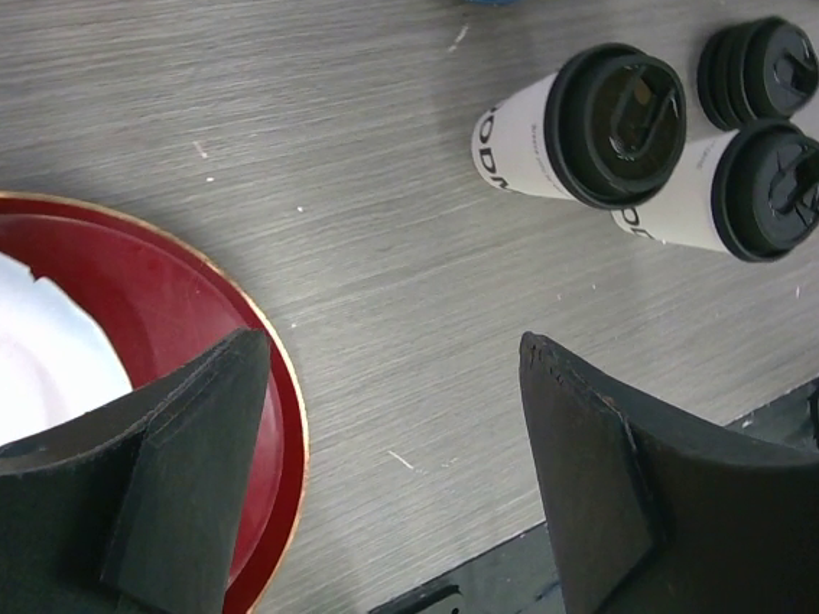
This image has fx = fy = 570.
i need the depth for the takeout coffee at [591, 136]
~11.1 inches
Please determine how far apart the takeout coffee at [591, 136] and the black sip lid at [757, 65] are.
~9.9 inches
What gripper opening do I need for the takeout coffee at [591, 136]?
~4.3 inches
